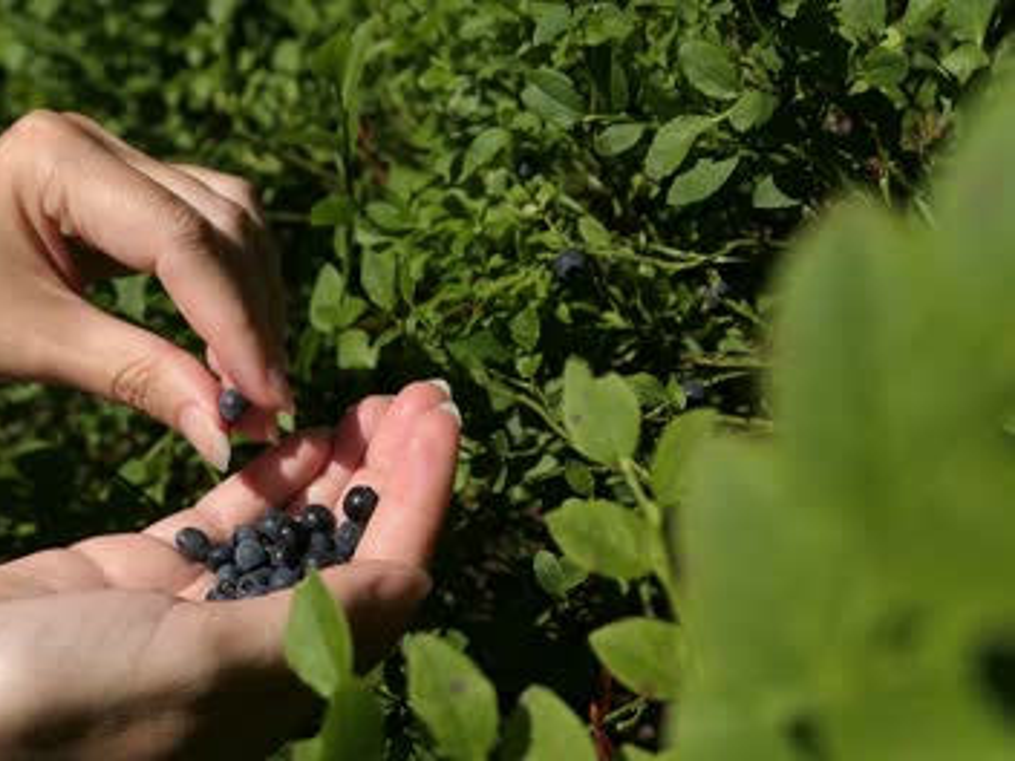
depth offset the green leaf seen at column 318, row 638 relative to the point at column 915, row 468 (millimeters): 114
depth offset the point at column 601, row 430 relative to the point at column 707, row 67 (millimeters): -224
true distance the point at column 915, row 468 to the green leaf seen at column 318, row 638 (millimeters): 157
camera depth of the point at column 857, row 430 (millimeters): 418
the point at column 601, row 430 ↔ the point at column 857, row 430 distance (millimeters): 135
